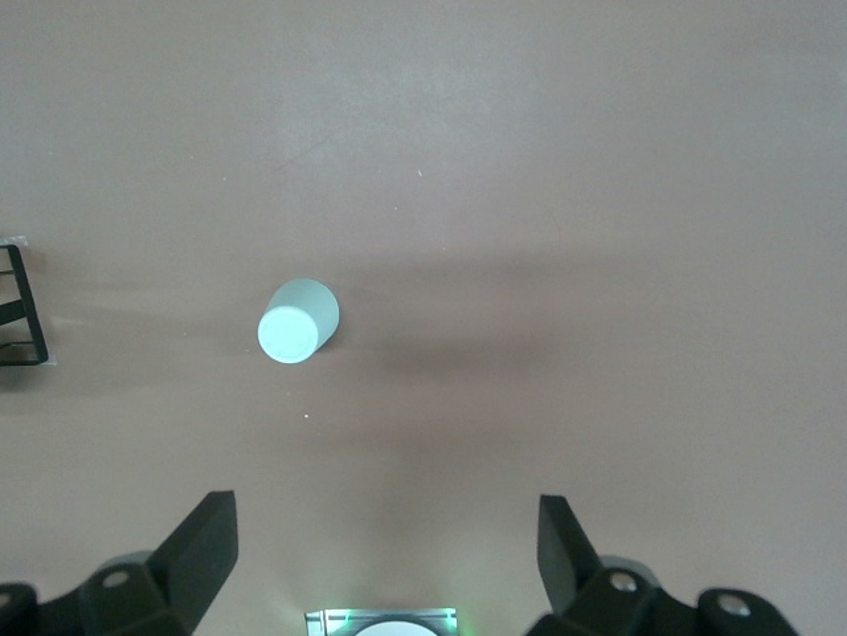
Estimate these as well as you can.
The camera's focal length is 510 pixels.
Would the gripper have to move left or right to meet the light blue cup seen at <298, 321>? left
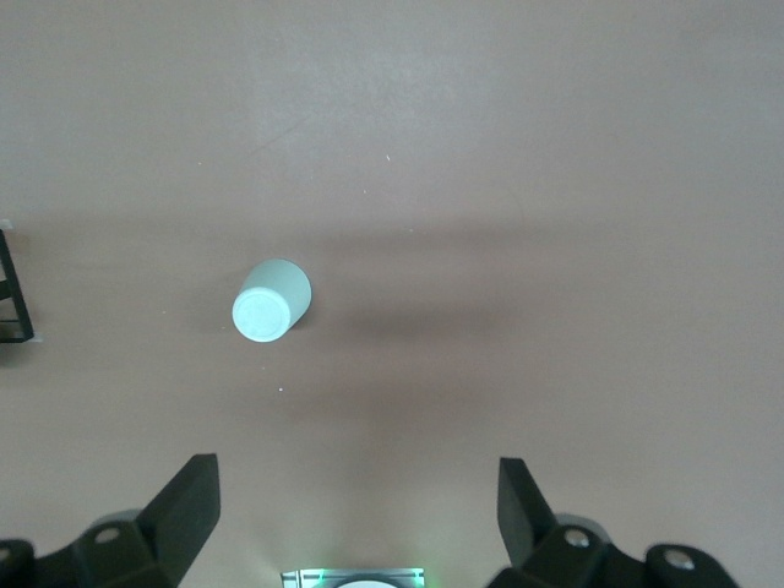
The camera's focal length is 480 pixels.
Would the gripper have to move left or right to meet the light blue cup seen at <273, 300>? left
